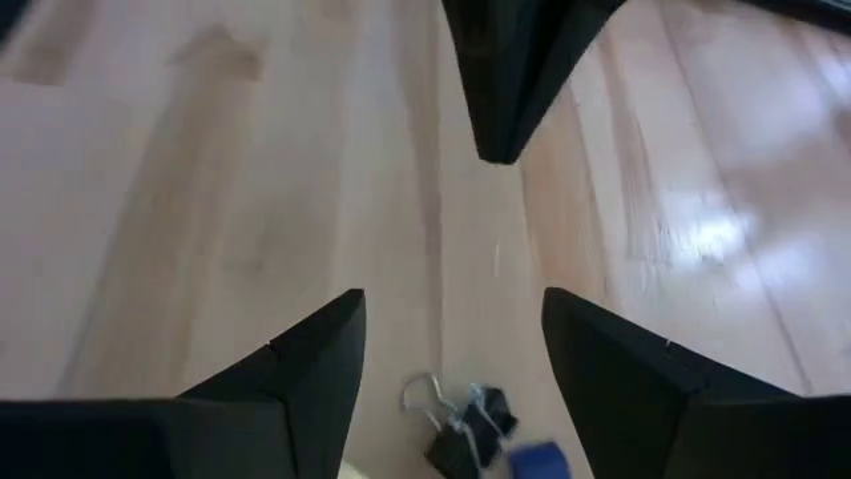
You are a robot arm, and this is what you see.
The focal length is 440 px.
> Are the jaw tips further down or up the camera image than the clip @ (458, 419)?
up
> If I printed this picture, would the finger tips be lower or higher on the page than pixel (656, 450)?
higher
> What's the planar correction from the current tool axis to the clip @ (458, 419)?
right: 3 millimetres, down: 67 millimetres
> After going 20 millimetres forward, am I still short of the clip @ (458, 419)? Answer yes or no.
yes
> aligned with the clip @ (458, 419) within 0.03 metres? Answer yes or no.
no
